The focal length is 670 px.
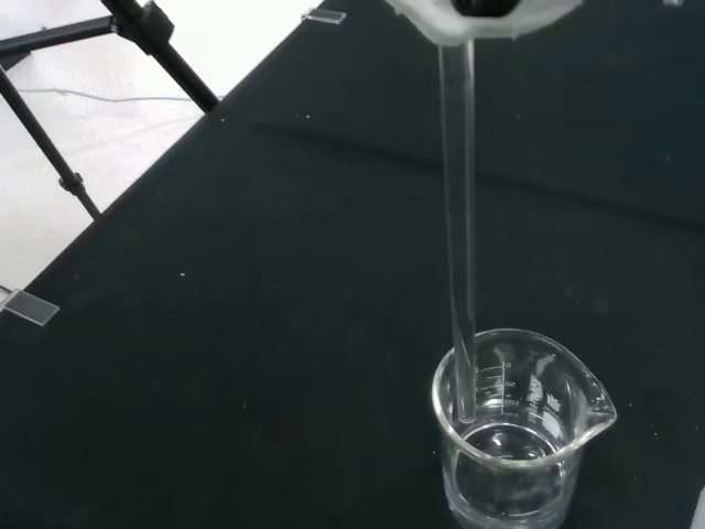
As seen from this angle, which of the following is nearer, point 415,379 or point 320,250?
point 415,379

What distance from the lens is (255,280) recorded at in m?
0.49

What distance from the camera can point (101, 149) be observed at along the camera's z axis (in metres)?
1.85

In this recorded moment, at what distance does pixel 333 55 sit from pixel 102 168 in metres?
1.29

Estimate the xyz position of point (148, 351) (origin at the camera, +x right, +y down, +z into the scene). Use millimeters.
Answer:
(-140, 58, 456)

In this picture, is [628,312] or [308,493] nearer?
[308,493]

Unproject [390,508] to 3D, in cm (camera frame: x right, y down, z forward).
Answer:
(1.9, 13.1, 36.4)

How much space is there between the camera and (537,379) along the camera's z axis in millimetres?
327

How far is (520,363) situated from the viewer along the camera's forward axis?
325 mm

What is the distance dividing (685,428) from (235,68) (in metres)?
1.98

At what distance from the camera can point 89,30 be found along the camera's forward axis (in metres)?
0.61

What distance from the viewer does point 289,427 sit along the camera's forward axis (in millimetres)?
404

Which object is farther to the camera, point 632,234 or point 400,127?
point 400,127

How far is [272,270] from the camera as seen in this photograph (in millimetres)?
490

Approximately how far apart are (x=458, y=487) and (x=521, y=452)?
5.8 centimetres

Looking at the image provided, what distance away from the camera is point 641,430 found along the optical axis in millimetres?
376

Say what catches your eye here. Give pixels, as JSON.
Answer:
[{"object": "clear liquid", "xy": [506, 474]}, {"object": "beaker", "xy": [516, 435]}, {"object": "glass rod", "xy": [459, 230]}]

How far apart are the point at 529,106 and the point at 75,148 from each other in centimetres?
158.9
